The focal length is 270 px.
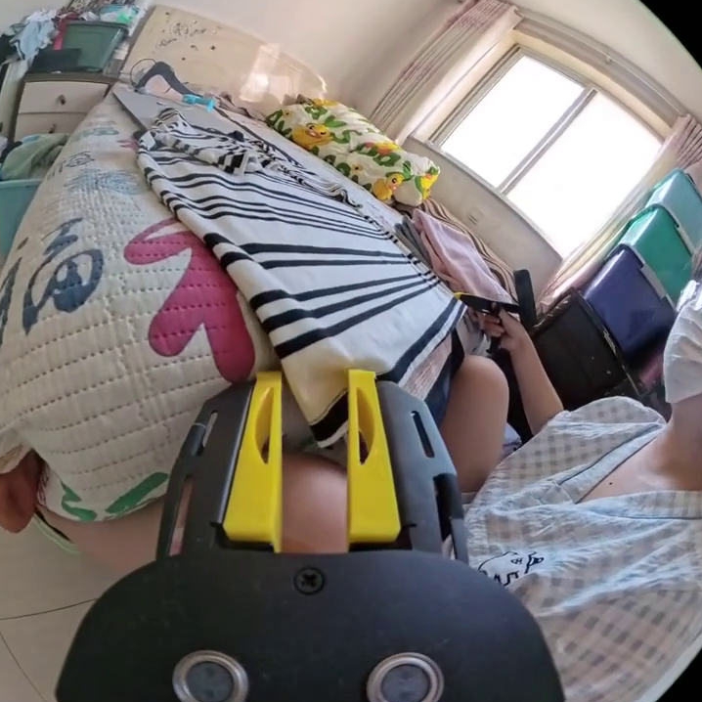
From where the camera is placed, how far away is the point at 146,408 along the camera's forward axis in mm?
125

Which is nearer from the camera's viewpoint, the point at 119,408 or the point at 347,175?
the point at 119,408

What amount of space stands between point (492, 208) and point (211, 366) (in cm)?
251.5

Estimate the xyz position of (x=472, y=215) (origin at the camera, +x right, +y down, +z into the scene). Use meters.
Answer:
(1.041, -1.131, 2.058)

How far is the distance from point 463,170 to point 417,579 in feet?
9.039

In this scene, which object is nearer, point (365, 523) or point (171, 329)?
point (365, 523)

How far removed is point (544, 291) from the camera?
1.712m

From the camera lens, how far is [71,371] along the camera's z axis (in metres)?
0.097

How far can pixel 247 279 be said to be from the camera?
6.90 inches

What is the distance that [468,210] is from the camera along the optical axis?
2.069m

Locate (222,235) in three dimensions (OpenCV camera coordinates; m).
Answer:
(-0.105, -0.098, 0.202)

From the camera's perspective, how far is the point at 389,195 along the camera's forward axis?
1.607 meters

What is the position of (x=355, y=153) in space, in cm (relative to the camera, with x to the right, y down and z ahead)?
(6.2, -130.3, 155.7)

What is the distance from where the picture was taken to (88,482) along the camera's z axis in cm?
10.7

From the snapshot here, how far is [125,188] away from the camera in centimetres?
18.5

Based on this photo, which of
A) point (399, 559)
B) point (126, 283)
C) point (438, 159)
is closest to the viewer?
point (399, 559)

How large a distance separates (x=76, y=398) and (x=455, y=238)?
1135 mm

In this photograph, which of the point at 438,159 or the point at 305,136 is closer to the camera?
the point at 305,136

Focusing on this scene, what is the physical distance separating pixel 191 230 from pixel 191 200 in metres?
0.065

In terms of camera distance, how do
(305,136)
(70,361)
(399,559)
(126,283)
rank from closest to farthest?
(399,559) → (70,361) → (126,283) → (305,136)

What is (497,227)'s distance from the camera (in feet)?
6.469

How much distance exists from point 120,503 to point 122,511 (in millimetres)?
13

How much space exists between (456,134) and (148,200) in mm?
3134
